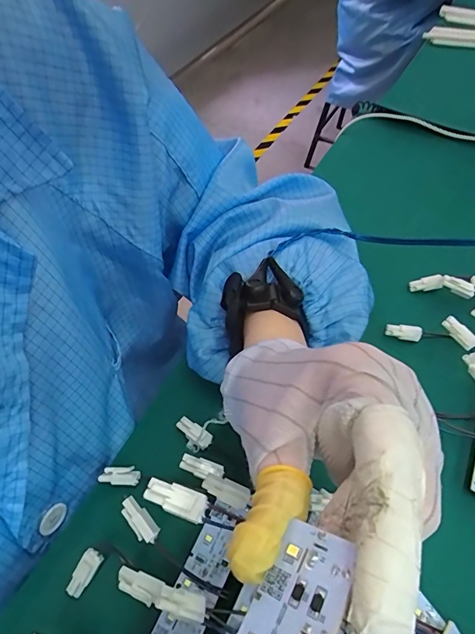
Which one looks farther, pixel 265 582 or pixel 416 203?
pixel 416 203

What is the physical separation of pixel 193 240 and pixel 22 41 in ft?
0.522

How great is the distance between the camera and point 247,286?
24.5 cm

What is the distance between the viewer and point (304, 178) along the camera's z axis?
35.0 cm

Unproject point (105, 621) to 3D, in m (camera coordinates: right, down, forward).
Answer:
(-0.077, 0.178, 0.233)

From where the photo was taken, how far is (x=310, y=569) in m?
0.109

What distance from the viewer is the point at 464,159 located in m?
0.531

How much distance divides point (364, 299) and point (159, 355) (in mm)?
195

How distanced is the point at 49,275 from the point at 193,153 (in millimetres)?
151

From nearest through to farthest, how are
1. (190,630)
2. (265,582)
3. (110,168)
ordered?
(265,582) → (190,630) → (110,168)

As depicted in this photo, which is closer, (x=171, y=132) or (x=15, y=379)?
(x=15, y=379)

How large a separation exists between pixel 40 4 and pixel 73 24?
0.053ft

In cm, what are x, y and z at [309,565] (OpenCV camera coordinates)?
(2.0, 6.8, 11.0)

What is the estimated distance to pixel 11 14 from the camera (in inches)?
7.41

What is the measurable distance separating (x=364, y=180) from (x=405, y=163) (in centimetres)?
12.0

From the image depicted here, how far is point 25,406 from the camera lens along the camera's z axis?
0.654ft

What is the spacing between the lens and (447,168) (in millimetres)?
558

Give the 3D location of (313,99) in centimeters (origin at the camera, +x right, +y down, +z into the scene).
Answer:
(41.0, -116.9, 214.7)

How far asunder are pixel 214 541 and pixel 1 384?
14.5cm

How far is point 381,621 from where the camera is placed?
9.1cm

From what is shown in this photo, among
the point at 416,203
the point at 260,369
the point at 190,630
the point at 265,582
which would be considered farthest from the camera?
the point at 416,203

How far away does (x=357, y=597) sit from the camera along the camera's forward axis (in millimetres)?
95

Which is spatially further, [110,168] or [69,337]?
[110,168]
